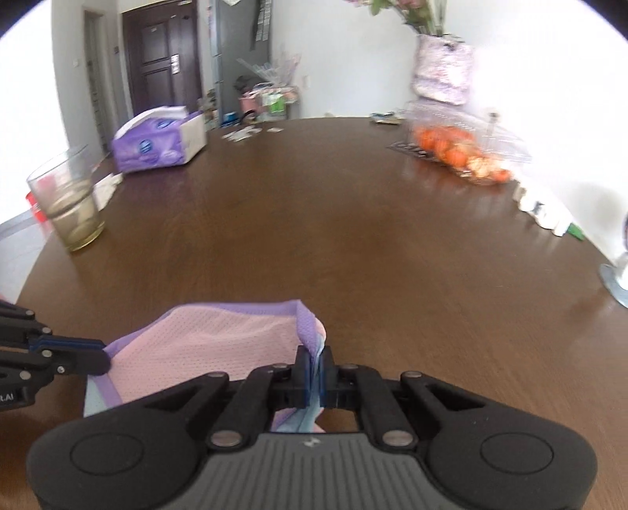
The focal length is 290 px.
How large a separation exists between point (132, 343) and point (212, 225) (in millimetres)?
165

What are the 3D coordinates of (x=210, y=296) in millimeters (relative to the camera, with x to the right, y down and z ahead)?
(-82, 10, 223)

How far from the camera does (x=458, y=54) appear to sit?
39.0cm

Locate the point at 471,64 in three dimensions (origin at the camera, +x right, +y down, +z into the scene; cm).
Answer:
(33.8, -47.2, 42.0)

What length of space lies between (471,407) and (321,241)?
0.723 feet

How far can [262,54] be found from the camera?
6.823 ft

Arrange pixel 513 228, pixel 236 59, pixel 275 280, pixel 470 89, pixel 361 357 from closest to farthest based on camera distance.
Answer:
pixel 361 357 < pixel 275 280 < pixel 513 228 < pixel 470 89 < pixel 236 59

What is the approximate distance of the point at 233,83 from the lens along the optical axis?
222.4 centimetres

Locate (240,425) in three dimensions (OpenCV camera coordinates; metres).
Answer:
(-0.017, 0.033, 0.061)

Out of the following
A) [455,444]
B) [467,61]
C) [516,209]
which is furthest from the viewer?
[467,61]

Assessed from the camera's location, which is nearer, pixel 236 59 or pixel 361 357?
pixel 361 357

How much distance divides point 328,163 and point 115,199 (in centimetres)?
33.1

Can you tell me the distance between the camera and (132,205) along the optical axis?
1.103 ft

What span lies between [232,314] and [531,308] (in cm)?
25.5

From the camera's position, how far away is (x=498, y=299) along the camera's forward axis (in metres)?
0.223

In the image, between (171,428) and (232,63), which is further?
(232,63)

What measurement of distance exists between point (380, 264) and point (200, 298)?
0.154 m

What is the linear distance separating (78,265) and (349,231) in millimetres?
307

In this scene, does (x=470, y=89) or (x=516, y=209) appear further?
(x=470, y=89)

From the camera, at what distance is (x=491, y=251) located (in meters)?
0.269

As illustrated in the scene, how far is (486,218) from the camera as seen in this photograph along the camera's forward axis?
317 millimetres

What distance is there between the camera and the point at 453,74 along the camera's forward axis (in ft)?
1.395

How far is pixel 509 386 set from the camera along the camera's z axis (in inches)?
6.49
